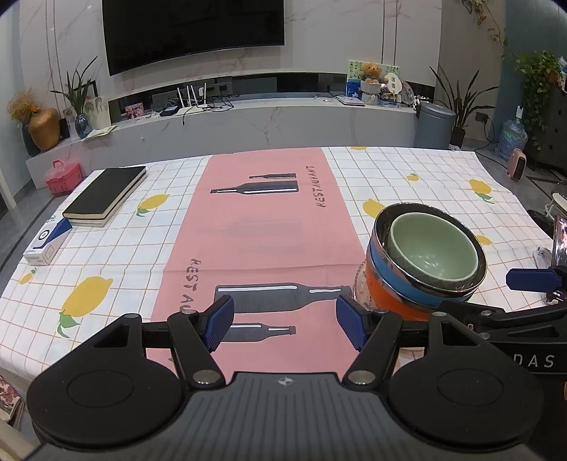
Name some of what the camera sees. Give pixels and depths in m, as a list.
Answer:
- checked lemon tablecloth [106, 248]: 0.391 m

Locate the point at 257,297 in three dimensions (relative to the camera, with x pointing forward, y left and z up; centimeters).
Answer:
(32.3, 3.3, -7.5)

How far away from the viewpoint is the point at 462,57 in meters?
1.335

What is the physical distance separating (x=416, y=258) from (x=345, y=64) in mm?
1726

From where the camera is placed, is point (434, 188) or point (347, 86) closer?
point (434, 188)

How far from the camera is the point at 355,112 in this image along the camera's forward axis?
58.26 inches

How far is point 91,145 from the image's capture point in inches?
55.99

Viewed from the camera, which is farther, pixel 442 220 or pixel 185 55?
pixel 185 55

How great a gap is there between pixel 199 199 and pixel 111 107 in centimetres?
176.4

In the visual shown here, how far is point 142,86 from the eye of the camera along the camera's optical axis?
4.739ft

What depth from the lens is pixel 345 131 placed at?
156.3 centimetres

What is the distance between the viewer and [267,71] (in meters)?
1.496

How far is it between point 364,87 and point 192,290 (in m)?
1.705

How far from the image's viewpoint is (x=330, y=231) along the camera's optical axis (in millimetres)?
416

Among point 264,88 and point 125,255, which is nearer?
point 125,255

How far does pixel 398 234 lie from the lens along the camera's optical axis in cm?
24.5

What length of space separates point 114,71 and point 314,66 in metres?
1.363

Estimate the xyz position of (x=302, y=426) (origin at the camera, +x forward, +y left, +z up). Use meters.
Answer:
(0.044, -0.004, -0.039)
